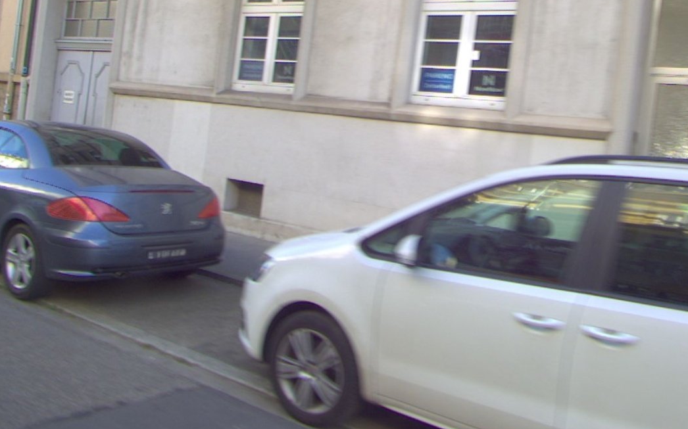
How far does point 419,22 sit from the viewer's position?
8078 millimetres

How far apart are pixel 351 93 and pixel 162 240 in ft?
11.8

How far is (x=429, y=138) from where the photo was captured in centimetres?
787

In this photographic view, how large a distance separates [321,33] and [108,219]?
14.4 feet

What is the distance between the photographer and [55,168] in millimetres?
5866

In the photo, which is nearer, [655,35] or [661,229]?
[661,229]

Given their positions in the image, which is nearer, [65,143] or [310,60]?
[65,143]

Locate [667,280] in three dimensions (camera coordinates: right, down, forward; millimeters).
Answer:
(1421, 283, 2739)

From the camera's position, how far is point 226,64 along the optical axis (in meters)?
9.95

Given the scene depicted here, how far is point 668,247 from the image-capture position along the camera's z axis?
110 inches

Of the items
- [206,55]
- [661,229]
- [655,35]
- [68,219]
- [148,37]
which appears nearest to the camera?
[661,229]

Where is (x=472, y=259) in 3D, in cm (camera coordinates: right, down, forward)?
(72, 24, 357)

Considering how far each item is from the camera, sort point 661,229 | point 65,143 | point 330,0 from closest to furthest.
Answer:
point 661,229 → point 65,143 → point 330,0

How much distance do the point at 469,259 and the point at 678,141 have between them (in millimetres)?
4272

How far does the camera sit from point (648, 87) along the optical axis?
22.3ft

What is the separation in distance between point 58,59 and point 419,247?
11.9m

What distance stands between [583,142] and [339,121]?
3303mm

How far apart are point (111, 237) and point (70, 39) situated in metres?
8.59

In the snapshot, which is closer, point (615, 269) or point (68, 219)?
point (615, 269)

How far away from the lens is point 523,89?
709cm

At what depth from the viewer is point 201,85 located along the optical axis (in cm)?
1028

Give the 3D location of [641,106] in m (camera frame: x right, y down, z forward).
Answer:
(3.27, -1.13, 6.77)

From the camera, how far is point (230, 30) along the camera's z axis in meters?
9.88
